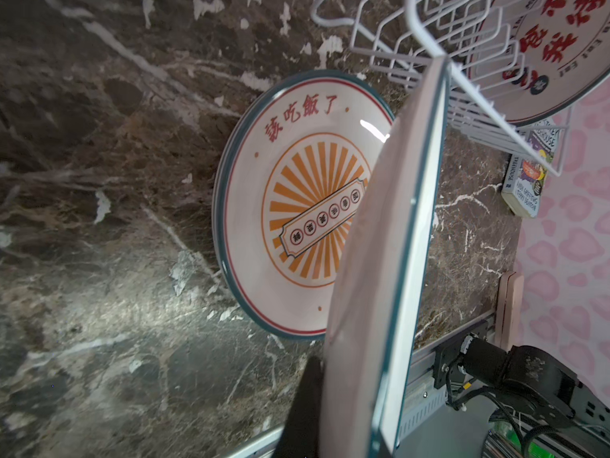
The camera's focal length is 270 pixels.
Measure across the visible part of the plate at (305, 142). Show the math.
True size ≈ 17.0 cm
Opposite edges: (250, 315), (329, 70)
Apparent size = √((329 − 250)² + (315 − 70)²) = 257 px
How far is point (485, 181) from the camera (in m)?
0.472
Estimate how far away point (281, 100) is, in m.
0.177
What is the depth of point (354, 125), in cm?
23.4
